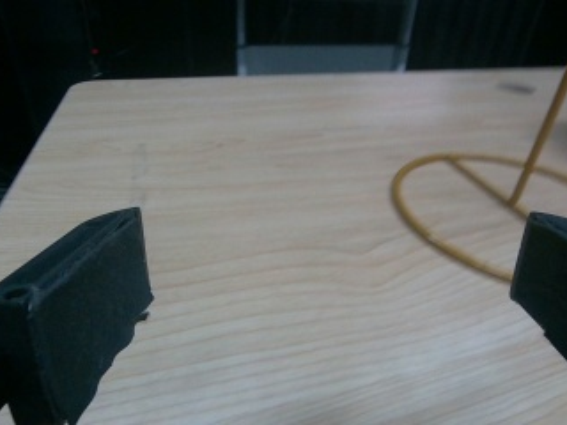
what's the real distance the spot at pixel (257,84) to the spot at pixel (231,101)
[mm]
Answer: ~73 millimeters.
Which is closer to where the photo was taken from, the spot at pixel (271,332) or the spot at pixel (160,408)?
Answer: The spot at pixel (160,408).
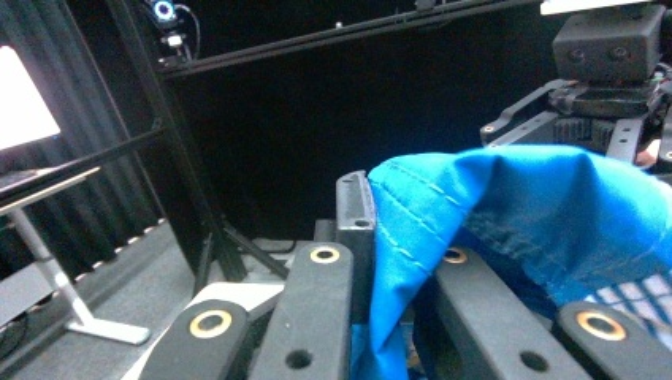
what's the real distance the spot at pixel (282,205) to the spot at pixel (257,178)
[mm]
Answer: ~176 millimeters.
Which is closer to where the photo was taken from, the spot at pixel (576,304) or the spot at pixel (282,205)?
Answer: The spot at pixel (576,304).
